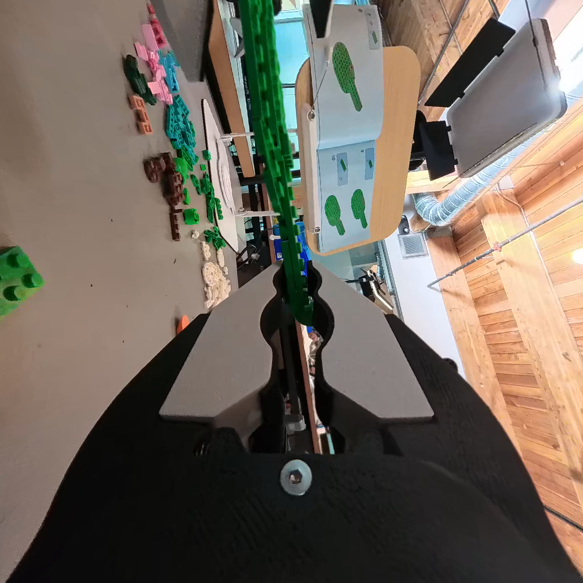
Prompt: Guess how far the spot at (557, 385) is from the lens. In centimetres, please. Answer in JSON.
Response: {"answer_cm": 250.0}

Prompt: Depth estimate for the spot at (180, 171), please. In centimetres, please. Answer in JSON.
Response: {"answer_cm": 25.1}

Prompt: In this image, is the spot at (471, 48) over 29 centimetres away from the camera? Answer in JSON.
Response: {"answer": true}

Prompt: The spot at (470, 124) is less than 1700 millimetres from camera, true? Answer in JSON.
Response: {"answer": true}

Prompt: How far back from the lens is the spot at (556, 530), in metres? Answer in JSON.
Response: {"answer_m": 3.109}

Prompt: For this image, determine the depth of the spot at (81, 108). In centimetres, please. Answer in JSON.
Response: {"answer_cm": 14.4}

